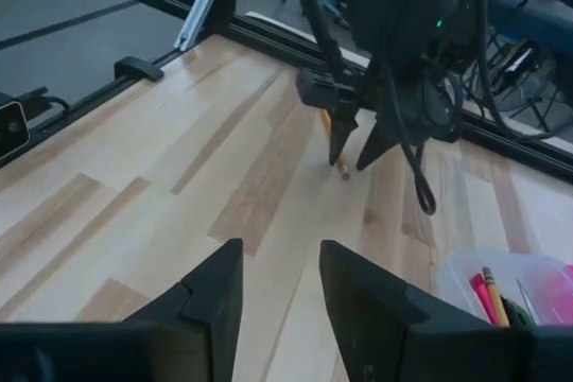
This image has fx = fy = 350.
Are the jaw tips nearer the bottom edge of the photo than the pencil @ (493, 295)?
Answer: No.
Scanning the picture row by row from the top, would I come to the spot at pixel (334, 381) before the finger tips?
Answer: No.
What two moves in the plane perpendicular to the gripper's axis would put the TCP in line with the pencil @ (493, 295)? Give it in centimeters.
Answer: The gripper should go 21.5 cm right and 14.4 cm down.
